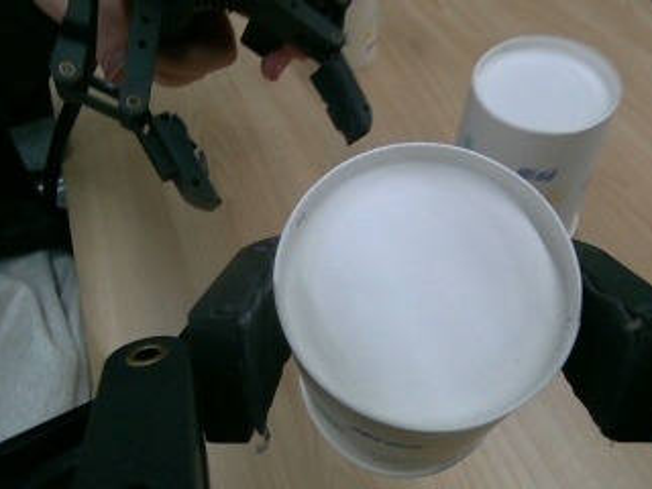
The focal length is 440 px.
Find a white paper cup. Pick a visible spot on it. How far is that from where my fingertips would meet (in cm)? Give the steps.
Where the fingertips would meet: pixel (415, 270), depth ≈ 11.2 cm
White paper cup: pixel (545, 96), depth ≈ 16.5 cm
Ahead = object depth − fingertip depth = 16.5 − 11.2 = 5.3 cm
Right of the fingertips ≈ 5.3 cm
Down from the fingertips ≈ -6.1 cm
Total distance = √(ahead² + right² + down²) = √(5.3² + 5.3² + (-6.1)²) = 9.7 cm
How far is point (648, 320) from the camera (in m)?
0.065
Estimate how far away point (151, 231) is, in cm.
35.7
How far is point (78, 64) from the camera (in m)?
0.175
